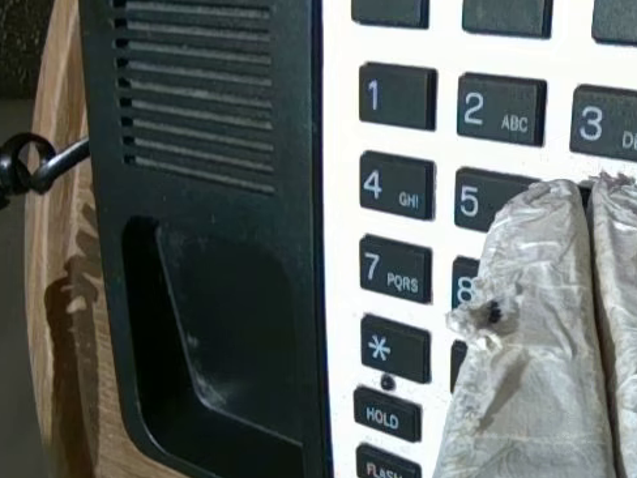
the depth at the spot at pixel <54, 290>?
Answer: 28.7 centimetres, roughly.
Of the spot at pixel <504, 128> and the spot at pixel <99, 39>, which has the smaller depth?
Answer: Should be the spot at pixel <504, 128>.
How far from the spot at pixel <236, 448> is the spot at pixel <576, 263>?
Answer: It's about 12.0 centimetres.
Measure how much further back the spot at pixel <236, 400> is relative to the spot at pixel <353, 295>.
Answer: That's about 4.7 centimetres.
Between the spot at pixel <236, 448> and the spot at pixel <576, 263>, which is further from where the shot was taken?
Answer: My answer is the spot at pixel <236, 448>.
